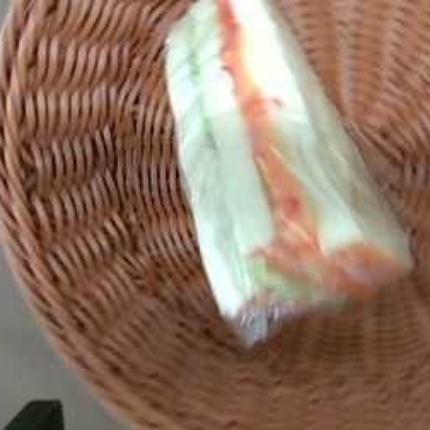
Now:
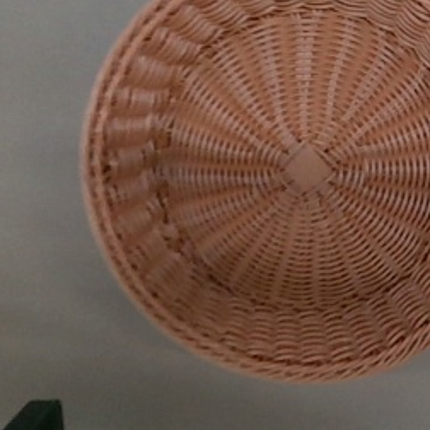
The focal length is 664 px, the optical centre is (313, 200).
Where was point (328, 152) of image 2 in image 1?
[387, 137]
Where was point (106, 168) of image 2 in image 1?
[29, 171]
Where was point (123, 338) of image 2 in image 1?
[85, 419]
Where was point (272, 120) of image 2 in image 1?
hidden
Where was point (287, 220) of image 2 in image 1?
hidden
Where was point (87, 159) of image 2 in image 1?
out of view
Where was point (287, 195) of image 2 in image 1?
hidden
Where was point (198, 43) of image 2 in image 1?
out of view
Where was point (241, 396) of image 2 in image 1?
out of view
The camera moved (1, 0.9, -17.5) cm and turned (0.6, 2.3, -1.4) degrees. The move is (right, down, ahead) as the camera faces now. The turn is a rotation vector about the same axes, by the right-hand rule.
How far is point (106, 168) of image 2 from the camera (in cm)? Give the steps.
Match in image 1: (29, 171)
Lens distortion: small
With the camera's turn undone = (29, 171) rotated by (-0.6, -2.3, 1.4) degrees = (-2, 170)
Disparity in x = -2 - 106 = -108 px
Pixels from centre = -2 - 313 = -315 px
Depth = (focal length * move right - pixels from centre * move ahead) / disparity = (664 * 1 - (-315) * (-17.5)) / (-108) = (664 - 5512.5) / (-108) = -4848.5 / (-108) = 44.9 cm
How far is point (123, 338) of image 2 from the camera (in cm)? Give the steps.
Match in image 1: (85, 419)
Lens distortion: small
With the camera's turn undone = (85, 419) rotated by (-0.6, -2.3, 1.4) degrees = (48, 424)
Disparity in y = 424 - 338 = 86 px
Pixels from centre = 424 - 200 = 224 px
Depth = (focal length * move down - pixels from centre * move ahead) / disparity = (664 * 0.9 - 224 * (-17.5)) / 86 = (597.6 - (-3920)) / 86 = 4517.6 / 86 = 52.5 cm
